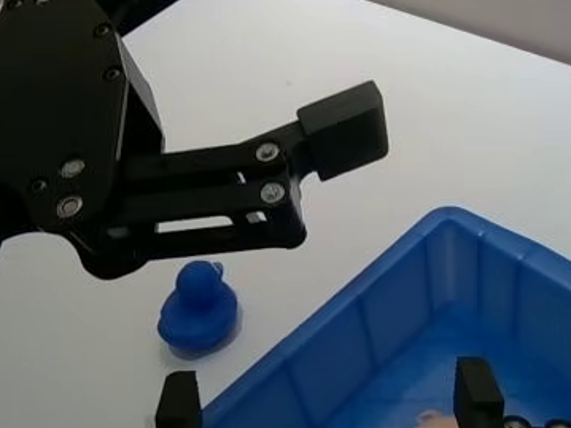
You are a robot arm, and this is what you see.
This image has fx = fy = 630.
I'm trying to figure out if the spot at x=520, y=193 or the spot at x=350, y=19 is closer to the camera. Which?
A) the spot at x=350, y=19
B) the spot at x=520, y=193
B) the spot at x=520, y=193

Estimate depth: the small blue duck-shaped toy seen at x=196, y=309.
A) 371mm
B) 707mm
A) 371mm

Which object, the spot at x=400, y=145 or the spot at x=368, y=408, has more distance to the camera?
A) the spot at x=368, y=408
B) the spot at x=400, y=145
B) the spot at x=400, y=145

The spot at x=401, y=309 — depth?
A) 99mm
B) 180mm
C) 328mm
C) 328mm

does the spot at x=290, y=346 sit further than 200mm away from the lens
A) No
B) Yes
B) Yes

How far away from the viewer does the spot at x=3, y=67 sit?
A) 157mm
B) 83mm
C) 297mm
A) 157mm

